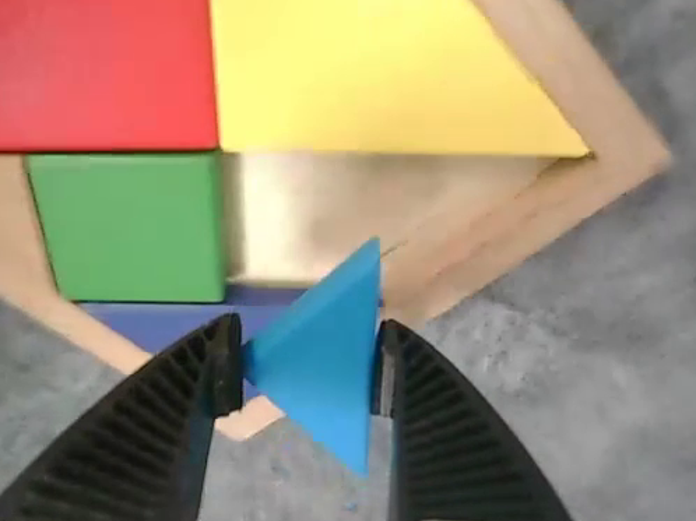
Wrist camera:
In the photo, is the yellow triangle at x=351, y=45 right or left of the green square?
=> right
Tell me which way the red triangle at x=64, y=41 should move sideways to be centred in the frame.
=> right
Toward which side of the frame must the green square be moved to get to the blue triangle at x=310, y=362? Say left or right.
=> right
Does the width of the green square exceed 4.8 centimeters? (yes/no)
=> no
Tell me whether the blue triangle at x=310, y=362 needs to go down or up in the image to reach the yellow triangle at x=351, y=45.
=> up
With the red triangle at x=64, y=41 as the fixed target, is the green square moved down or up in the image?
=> up
